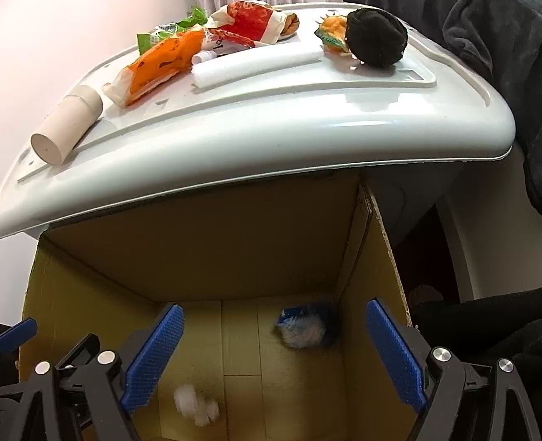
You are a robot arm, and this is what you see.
* **pixel column 323, row 265 camera range (millimeters):** 326
* **pixel column 313, row 151 range from camera (millimeters):** 144
* **pixel column 323, row 265 / pixel column 274, row 338 distance (millimeters):** 170
* **point-to-point distance pixel column 233, row 158–pixel column 187, row 62 (millimeters):** 172
* **range pixel column 313, row 151 to pixel column 295, row 119 (millimeters):** 26
* **pixel column 384, row 249 observed depth (millimeters):** 154
